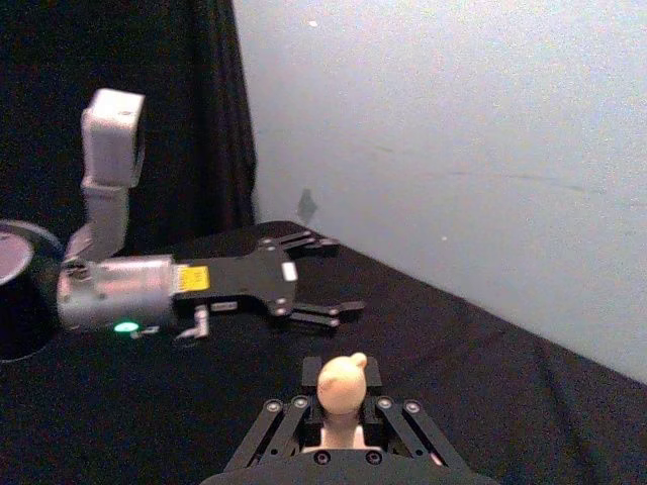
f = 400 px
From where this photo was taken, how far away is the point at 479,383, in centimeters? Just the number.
39.0
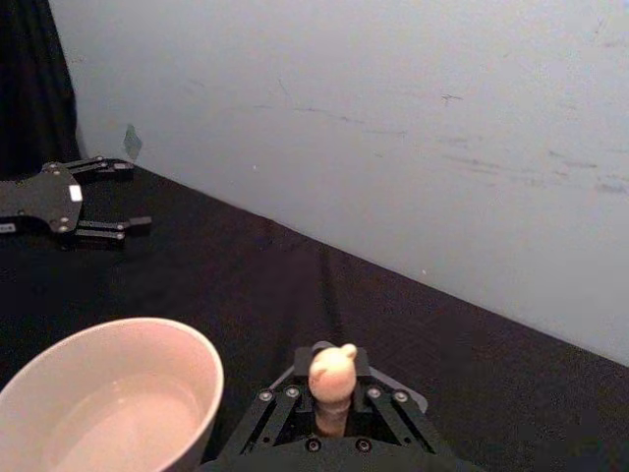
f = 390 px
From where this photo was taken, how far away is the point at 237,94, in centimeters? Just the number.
55.8
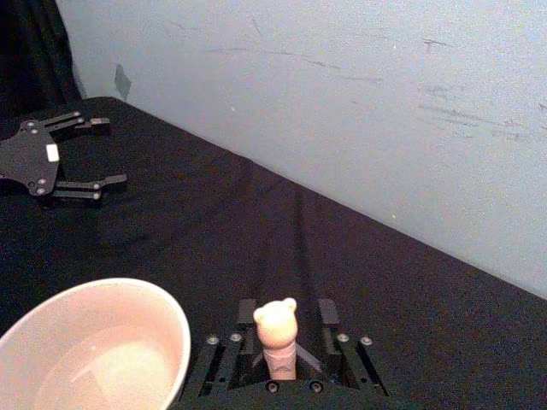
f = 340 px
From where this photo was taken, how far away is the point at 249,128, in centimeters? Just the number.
53.0
